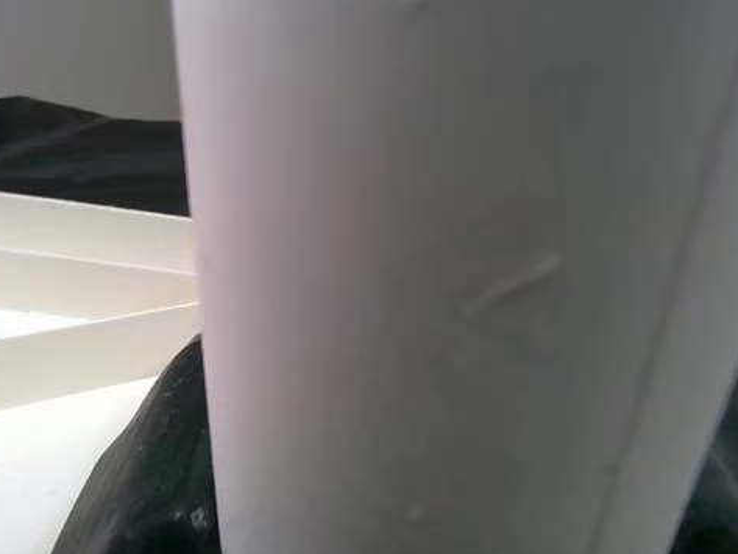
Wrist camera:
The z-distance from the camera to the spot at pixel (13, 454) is 178 mm.
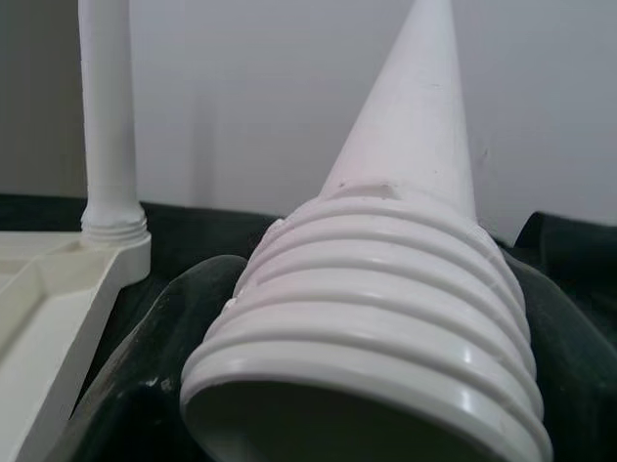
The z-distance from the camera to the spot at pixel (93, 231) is 280 mm.
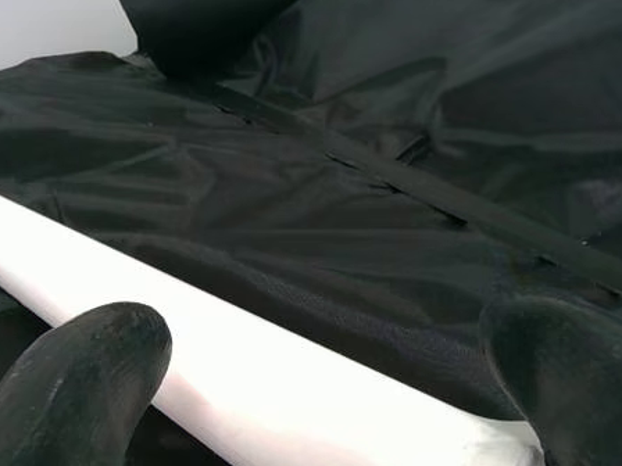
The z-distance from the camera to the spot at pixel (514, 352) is 90 mm.
